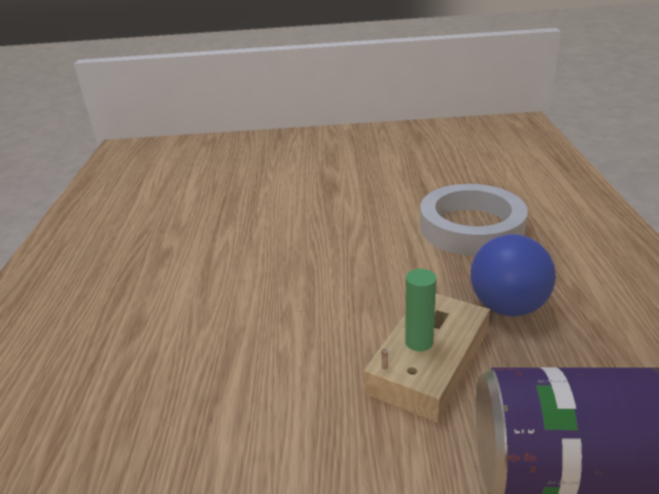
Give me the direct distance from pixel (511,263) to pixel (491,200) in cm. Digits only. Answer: 18.8
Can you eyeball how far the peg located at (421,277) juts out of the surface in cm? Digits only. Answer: 5.9
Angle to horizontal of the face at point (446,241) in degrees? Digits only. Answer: 90
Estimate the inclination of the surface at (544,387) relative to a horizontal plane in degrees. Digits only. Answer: 0
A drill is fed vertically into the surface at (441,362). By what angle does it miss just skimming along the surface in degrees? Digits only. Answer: 90
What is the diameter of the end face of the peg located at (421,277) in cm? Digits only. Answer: 2.1
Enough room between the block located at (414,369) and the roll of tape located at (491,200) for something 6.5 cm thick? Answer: yes
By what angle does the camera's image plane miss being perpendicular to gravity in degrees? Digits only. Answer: 57
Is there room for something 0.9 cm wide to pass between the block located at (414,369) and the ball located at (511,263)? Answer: no
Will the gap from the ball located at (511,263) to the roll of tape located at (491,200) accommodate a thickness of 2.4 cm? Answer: yes
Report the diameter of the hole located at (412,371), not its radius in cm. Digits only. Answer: 0.7
